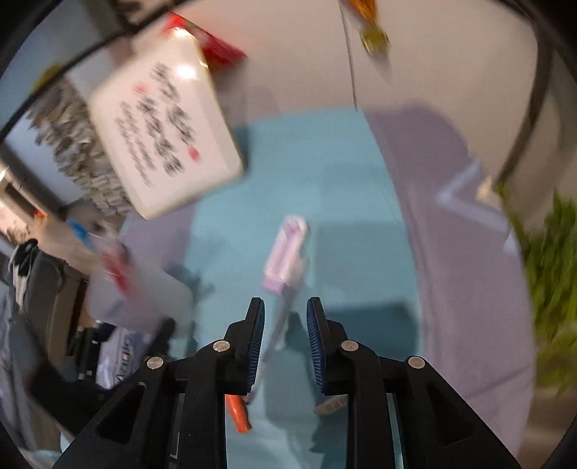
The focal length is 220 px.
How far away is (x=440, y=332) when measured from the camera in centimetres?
14.9

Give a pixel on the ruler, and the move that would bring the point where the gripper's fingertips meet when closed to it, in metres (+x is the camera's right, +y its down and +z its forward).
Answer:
[280,325], offset (-0.007, 0.034, 0.061)

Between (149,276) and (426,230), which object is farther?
(426,230)

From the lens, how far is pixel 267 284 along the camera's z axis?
7.84 inches

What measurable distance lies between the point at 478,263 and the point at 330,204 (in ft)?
0.575

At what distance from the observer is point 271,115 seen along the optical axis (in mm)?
524

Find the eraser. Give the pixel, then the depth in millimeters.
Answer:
[285,253], 207 millimeters

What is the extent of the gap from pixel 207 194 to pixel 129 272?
0.590 feet

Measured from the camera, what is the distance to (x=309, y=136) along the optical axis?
0.305 metres

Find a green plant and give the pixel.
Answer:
[552, 267]

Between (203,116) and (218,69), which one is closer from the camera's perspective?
(203,116)

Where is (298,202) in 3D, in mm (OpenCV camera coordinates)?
(14, -50, 249)

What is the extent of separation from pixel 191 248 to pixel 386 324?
0.230m

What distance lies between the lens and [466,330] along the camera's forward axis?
0.140 metres

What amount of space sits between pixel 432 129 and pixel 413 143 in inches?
2.56

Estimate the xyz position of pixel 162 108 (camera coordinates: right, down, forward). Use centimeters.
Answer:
(-16.5, -18.4, 21.8)

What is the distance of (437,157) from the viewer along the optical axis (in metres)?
0.233

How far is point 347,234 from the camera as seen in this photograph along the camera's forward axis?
0.216m

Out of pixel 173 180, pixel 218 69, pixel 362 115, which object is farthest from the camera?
pixel 218 69

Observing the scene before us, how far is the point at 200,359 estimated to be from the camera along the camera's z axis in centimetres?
6.8
